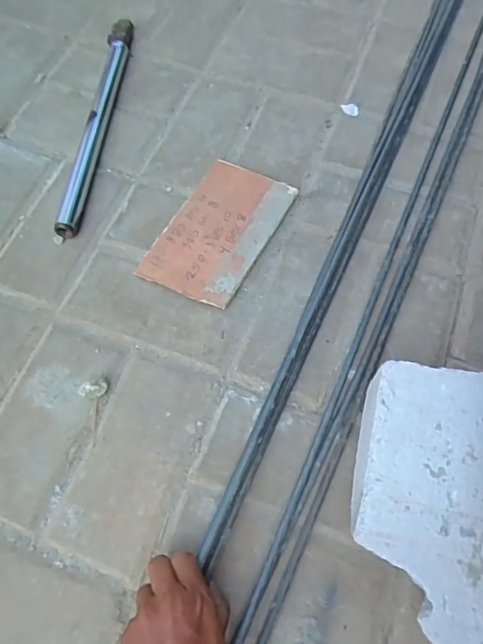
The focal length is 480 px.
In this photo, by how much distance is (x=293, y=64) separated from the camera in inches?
29.33

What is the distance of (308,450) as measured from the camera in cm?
47.3

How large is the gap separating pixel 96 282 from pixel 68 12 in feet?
1.80

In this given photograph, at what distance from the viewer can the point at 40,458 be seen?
0.48m

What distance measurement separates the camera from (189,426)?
0.49m

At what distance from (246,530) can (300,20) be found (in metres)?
0.79

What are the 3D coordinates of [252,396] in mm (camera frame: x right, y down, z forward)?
(12, 78, 502)

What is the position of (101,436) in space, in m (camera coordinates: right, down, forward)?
(-0.144, 0.117, 0.492)

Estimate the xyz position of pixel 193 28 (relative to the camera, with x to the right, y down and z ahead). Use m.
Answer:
(-0.078, -0.478, 0.781)

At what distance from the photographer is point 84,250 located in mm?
593

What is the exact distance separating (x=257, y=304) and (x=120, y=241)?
194 mm

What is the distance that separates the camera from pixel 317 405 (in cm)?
49.8

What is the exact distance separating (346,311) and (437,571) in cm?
26.8

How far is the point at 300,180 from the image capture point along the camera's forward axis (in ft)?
2.07

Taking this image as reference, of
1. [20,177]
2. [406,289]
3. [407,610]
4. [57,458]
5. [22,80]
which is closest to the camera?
[407,610]

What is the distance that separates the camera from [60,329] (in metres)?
0.55

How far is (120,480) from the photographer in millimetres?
472

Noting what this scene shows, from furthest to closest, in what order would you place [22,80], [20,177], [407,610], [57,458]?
[22,80] > [20,177] > [57,458] > [407,610]

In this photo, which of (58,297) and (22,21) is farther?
(22,21)

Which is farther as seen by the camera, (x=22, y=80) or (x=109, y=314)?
(x=22, y=80)

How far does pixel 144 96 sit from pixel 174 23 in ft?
0.59

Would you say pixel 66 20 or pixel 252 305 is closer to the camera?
pixel 252 305

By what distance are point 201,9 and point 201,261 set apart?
0.52m
